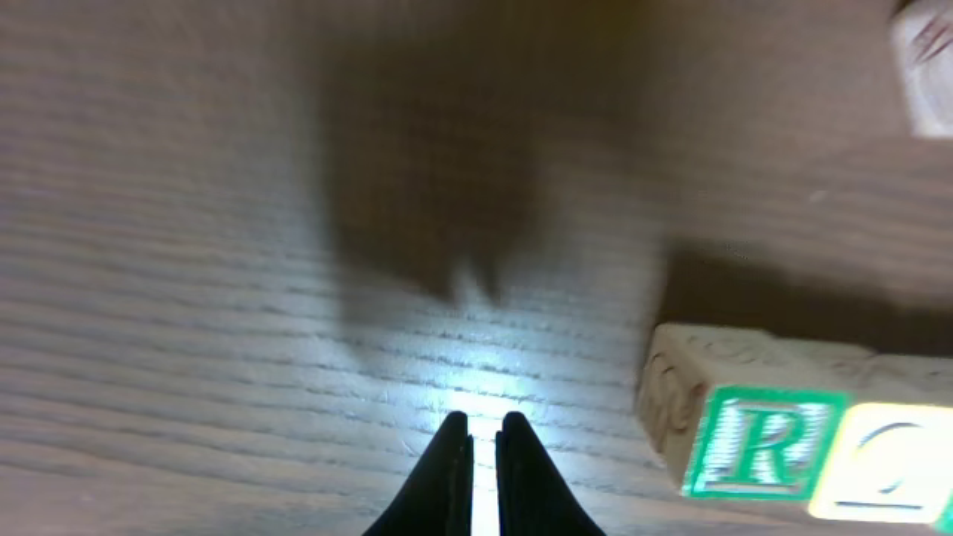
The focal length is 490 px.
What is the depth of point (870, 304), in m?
0.12
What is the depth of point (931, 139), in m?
0.11
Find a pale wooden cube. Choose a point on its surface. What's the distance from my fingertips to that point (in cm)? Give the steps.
Where the fingertips would meet: pixel (475, 439), depth ≈ 9.5 cm
Pale wooden cube: pixel (742, 402), depth ≈ 9.6 cm
Ahead = object depth - fingertip depth = 9.6 - 9.5 = 0.1 cm
Right of the fingertips ≈ 5.3 cm
Down from the fingertips ≈ -0.7 cm
Distance = sqrt(ahead^2 + right^2 + down^2) = sqrt(0.1^2 + 5.3^2 + (-0.7)^2) = 5.3 cm
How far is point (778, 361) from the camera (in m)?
0.11
